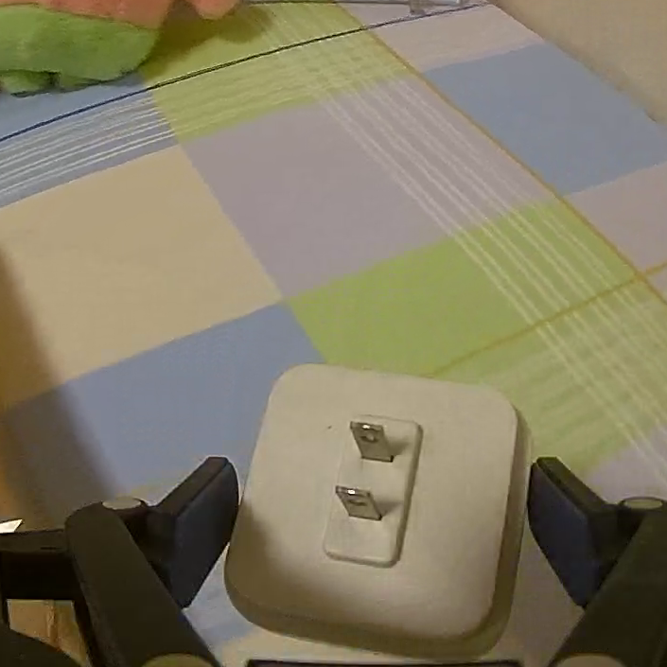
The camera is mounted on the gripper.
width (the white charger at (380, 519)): 56 mm
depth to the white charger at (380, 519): 132 mm
